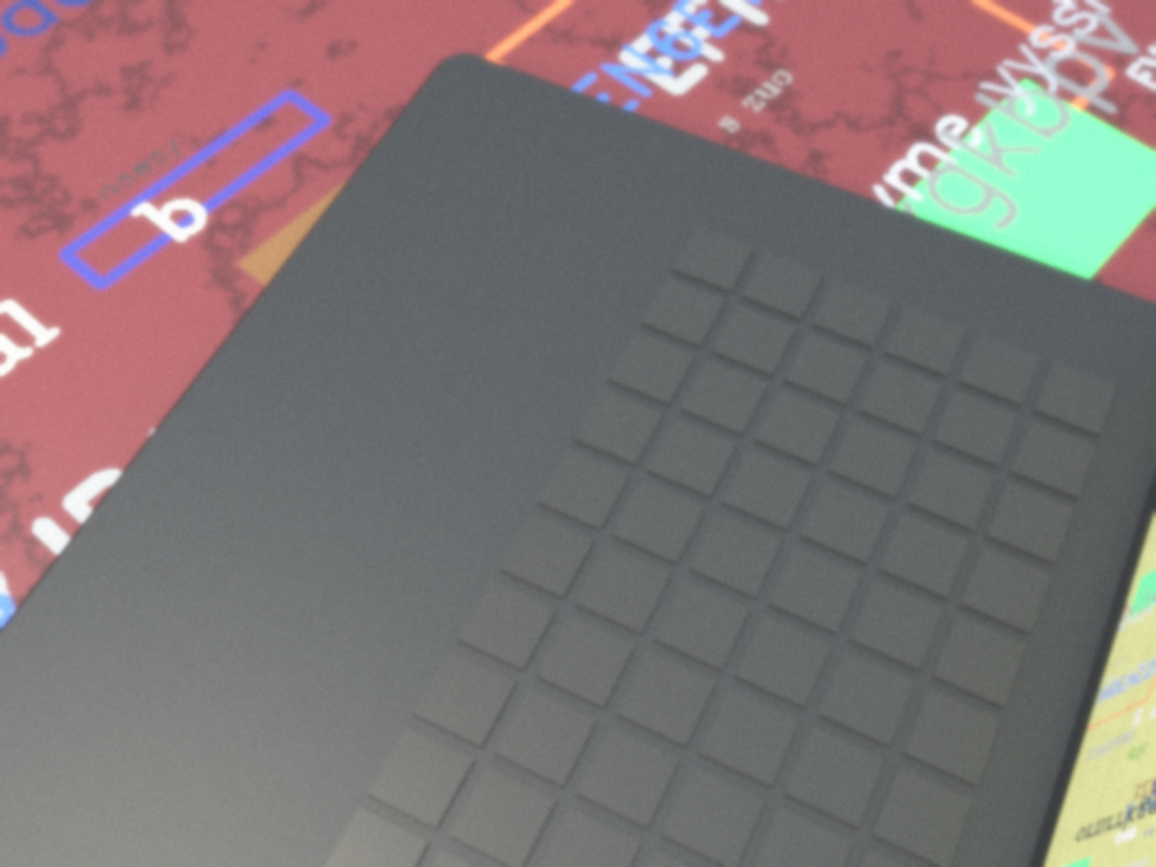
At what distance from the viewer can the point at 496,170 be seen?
14.96 inches

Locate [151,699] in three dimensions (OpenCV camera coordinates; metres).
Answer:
(-0.090, 0.056, 0.299)

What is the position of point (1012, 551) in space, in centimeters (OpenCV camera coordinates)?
(9.8, 2.7, 32.2)

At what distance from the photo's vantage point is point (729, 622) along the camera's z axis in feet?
1.017

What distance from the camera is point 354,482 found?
0.328 m

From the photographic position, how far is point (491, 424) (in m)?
0.337

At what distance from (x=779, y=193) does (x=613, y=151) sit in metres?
0.046

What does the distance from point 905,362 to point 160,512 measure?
0.181 meters

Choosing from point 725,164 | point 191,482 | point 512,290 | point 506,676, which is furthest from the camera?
point 725,164

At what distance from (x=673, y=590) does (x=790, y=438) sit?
49 mm

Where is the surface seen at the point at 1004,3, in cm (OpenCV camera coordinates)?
(13.1, -13.2, 43.6)

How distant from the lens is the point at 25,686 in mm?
300

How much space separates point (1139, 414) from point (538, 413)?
14.4 centimetres

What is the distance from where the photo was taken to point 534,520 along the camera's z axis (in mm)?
323

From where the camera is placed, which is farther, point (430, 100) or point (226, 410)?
point (430, 100)

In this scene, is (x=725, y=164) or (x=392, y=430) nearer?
(x=392, y=430)

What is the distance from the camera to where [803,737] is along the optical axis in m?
0.297

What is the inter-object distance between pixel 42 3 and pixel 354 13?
0.094 meters

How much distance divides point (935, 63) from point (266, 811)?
285 millimetres

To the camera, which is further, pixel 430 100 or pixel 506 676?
pixel 430 100

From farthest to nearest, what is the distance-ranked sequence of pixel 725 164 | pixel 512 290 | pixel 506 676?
pixel 725 164
pixel 512 290
pixel 506 676

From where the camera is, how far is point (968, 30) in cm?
42.9

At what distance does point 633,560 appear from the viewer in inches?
12.51
